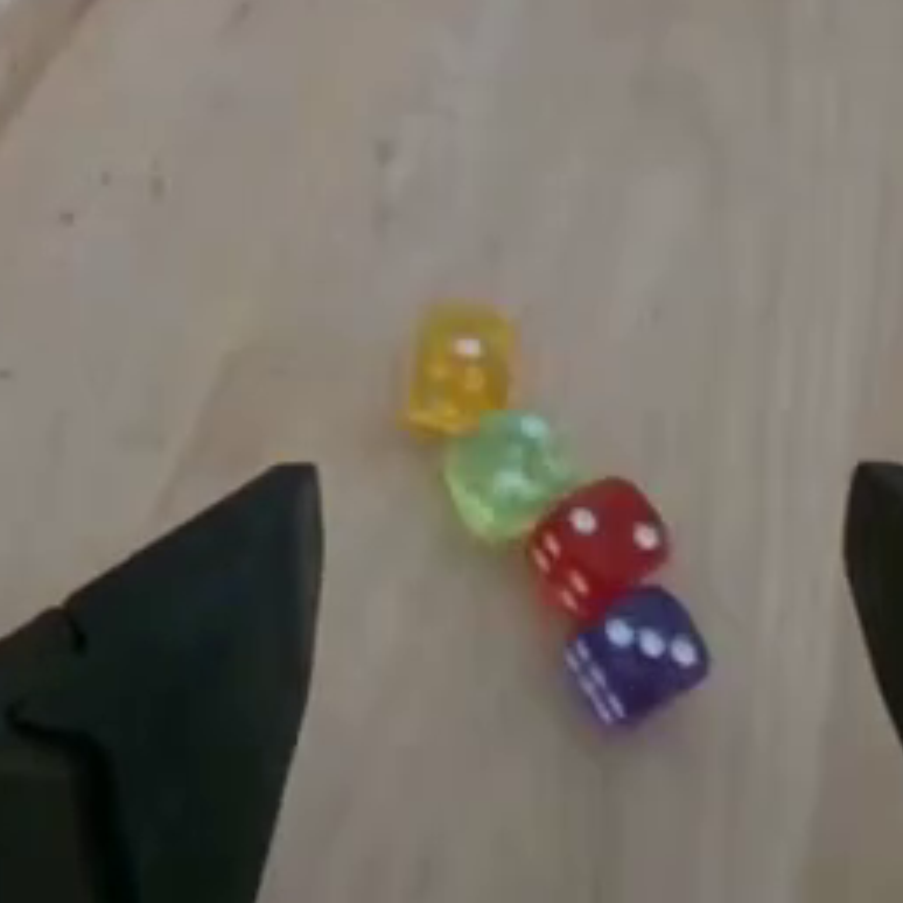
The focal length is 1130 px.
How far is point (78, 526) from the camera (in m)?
0.14
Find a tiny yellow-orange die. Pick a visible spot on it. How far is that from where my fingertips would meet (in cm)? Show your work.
Where the fingertips would meet: at (582, 508), depth ~ 10.9 cm
Tiny yellow-orange die: at (460, 362), depth ~ 15.8 cm
Forward = object depth - fingertip depth = 15.8 - 10.9 = 4.9 cm
Right of the fingertips ~ -1.2 cm
Down from the fingertips ~ -1.2 cm
Distance = sqrt(forward**2 + right**2 + down**2) = sqrt(4.9**2 + (-1.2)**2 + (-1.2)**2) = 5.2 cm
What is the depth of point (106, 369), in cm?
15.6
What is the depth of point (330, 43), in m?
0.20
